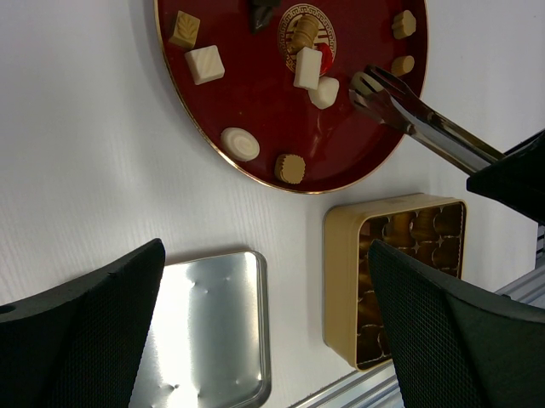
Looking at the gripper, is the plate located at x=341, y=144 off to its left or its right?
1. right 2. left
1.

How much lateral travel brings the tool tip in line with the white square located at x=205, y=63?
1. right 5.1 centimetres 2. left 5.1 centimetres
2.

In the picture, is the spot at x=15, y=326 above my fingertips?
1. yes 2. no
2.

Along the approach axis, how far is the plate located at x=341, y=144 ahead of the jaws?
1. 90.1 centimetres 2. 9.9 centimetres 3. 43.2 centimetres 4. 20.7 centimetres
4.

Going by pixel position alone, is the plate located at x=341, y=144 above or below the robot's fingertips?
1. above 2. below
1.

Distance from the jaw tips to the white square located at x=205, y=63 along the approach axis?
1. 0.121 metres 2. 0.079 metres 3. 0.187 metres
3.

